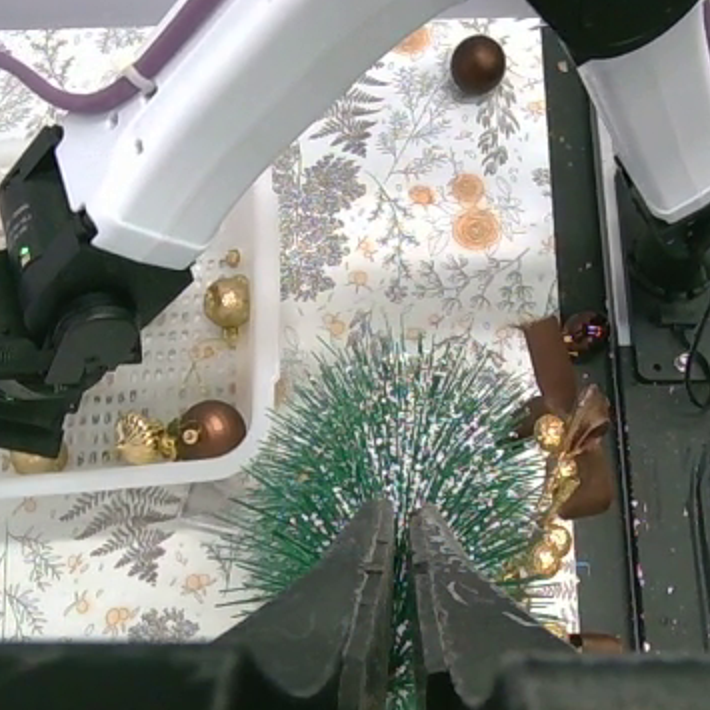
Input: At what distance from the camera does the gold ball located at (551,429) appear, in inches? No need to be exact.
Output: 13
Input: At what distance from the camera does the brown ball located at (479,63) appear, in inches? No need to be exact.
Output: 26
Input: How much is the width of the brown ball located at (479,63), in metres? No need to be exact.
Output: 0.05
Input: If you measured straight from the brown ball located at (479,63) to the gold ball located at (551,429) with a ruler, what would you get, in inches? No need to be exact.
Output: 18
